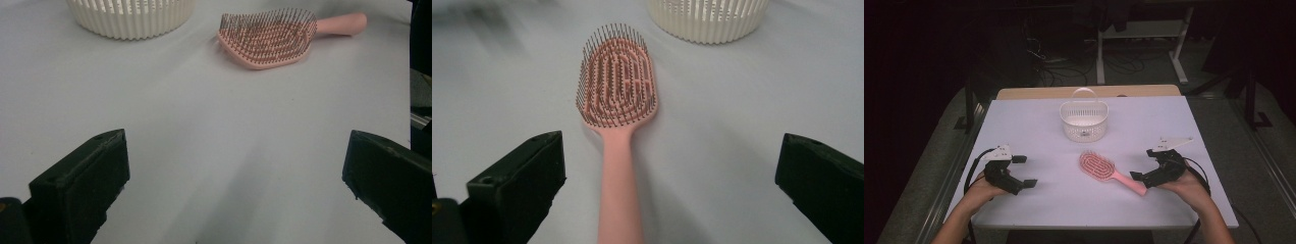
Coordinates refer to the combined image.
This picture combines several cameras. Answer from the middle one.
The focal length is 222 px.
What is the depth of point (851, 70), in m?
0.21
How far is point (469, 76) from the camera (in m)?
0.26
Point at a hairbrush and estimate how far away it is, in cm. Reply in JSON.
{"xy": [618, 86], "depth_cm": 21.2}
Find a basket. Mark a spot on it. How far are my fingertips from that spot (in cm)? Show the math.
Where the fingertips would meet: pixel (665, 134), depth ≈ 11.2 cm
Basket: pixel (707, 17), depth ≈ 22.1 cm
Forward = object depth - fingertip depth = 22.1 - 11.2 = 10.9 cm
Right of the fingertips ≈ 5.1 cm
Down from the fingertips ≈ -11.1 cm
Distance = √(forward² + right² + down²) = √(10.9² + 5.1² + (-11.1)²) = 16.4 cm
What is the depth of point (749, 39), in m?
0.25
